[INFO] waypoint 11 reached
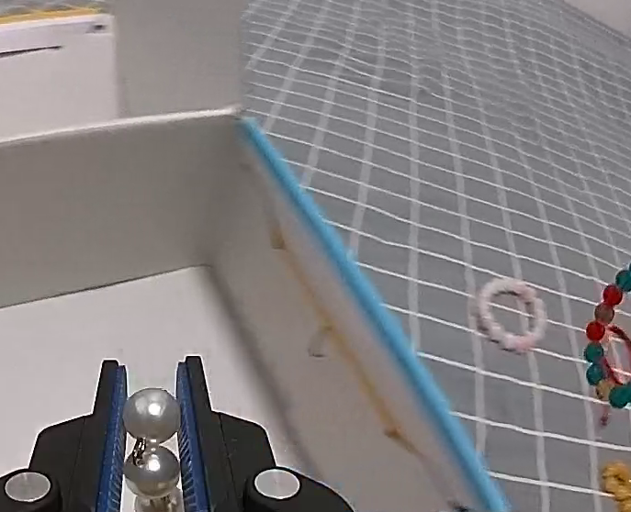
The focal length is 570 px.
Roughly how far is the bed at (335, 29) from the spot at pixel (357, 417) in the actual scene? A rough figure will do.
Measured point to point, the bed at (335, 29) and the spot at pixel (357, 417) are 67 centimeters apart.
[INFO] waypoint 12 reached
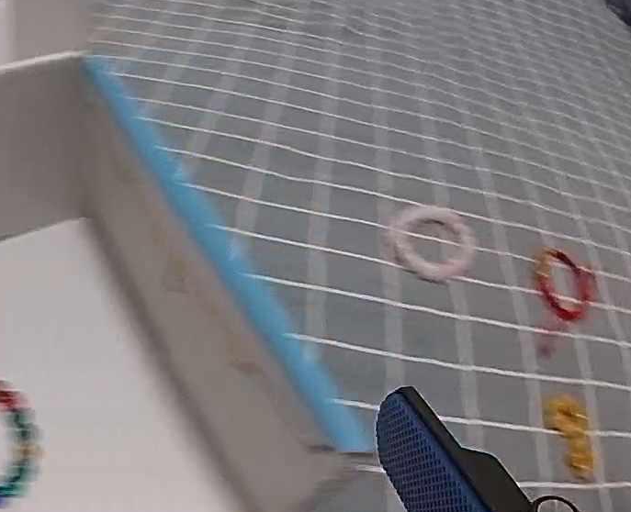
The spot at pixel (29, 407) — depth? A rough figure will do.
The spot at pixel (29, 407) has a depth from the camera of 24 centimeters.
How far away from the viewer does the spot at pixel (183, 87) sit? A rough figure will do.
The depth of the spot at pixel (183, 87) is 48 centimeters.
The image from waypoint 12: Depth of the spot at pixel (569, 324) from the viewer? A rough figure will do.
The distance from the camera to the spot at pixel (569, 324) is 38 centimeters.
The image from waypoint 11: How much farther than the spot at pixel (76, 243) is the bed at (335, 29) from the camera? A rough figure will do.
The depth of the bed at (335, 29) exceeds that of the spot at pixel (76, 243) by 50 centimeters.
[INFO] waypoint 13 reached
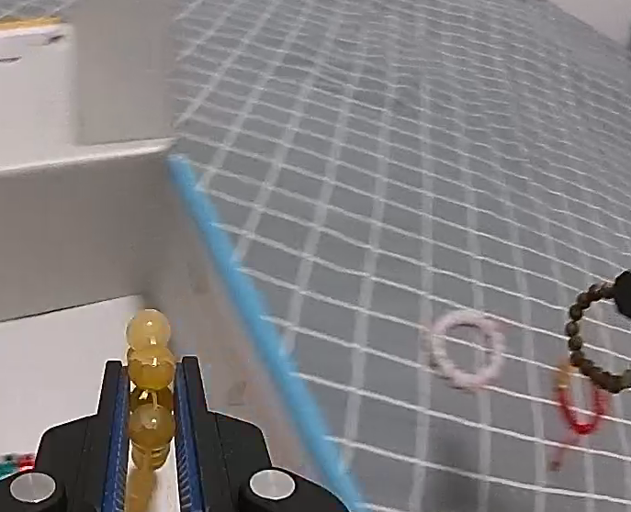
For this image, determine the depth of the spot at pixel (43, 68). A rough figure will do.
The picture puts the spot at pixel (43, 68) at a depth of 42 centimeters.
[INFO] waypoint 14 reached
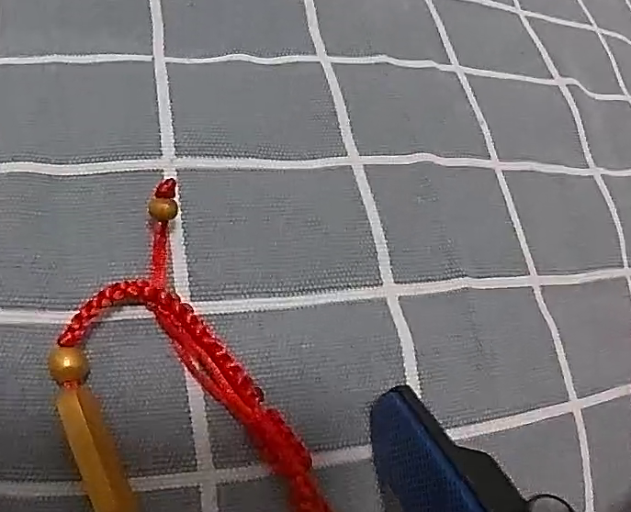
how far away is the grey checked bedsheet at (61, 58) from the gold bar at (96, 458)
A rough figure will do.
The gold bar at (96, 458) and the grey checked bedsheet at (61, 58) sit about 10 centimeters from each other.
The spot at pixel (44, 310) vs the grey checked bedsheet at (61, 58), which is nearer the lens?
Of the spot at pixel (44, 310) and the grey checked bedsheet at (61, 58), nearest the camera position is the spot at pixel (44, 310).
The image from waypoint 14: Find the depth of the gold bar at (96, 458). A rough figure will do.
The gold bar at (96, 458) lies at roughly 9 centimeters from the camera.
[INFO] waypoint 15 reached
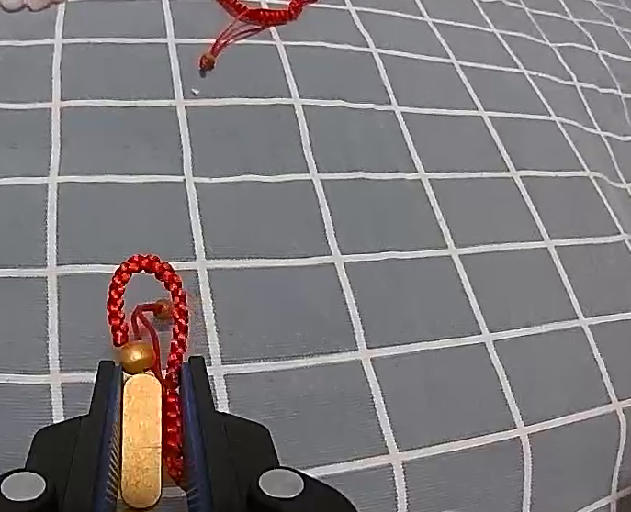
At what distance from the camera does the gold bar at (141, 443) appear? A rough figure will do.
The gold bar at (141, 443) has a depth from the camera of 10 centimeters.
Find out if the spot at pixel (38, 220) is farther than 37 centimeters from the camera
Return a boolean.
False
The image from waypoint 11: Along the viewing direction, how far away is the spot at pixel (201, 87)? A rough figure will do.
The picture puts the spot at pixel (201, 87) at a depth of 32 centimeters.
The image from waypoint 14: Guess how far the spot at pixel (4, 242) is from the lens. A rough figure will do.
From the lens, the spot at pixel (4, 242) is about 11 centimeters away.
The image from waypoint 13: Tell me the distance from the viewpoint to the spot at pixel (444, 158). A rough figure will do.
The estimated depth of the spot at pixel (444, 158) from the camera is 62 centimeters.
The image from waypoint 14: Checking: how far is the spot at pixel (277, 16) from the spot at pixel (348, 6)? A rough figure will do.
The distance of the spot at pixel (277, 16) from the spot at pixel (348, 6) is about 3 centimeters.
